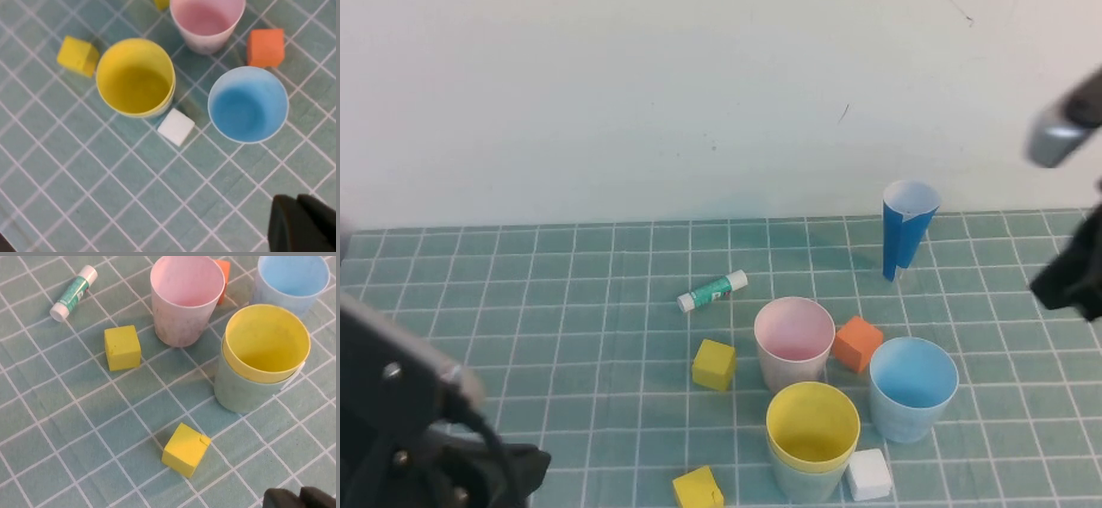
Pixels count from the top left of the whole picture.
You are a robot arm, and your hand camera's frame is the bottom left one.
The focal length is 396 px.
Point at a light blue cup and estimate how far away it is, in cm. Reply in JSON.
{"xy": [292, 278], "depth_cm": 46.1}
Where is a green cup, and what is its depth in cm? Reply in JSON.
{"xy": [243, 390], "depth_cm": 38.2}
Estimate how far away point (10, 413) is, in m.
0.431
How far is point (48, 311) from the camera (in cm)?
49.1
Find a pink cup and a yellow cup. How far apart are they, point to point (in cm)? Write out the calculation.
Pink cup: pixel (187, 296), depth ≈ 46.5 cm
Yellow cup: pixel (266, 341), depth ≈ 41.6 cm
Gap across the image ≈ 9.9 cm
Depth gap = 46.5 - 41.6 = 4.9 cm
Total distance = √(gap across the image² + depth gap²) = √(9.9² + 4.9²) = 11.0 cm
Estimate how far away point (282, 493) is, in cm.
10.9
